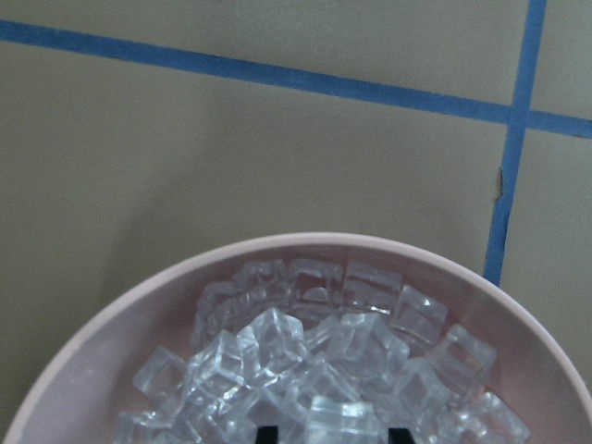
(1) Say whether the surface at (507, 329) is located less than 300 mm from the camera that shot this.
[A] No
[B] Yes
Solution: B
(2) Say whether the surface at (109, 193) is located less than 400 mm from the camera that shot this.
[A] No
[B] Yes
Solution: B
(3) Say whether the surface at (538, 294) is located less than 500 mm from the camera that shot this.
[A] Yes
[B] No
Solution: A
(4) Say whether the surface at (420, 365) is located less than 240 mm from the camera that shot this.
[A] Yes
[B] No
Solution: A
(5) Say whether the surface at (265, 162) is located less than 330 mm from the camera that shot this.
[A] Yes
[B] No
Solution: A
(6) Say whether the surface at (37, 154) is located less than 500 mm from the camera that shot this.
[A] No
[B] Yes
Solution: B
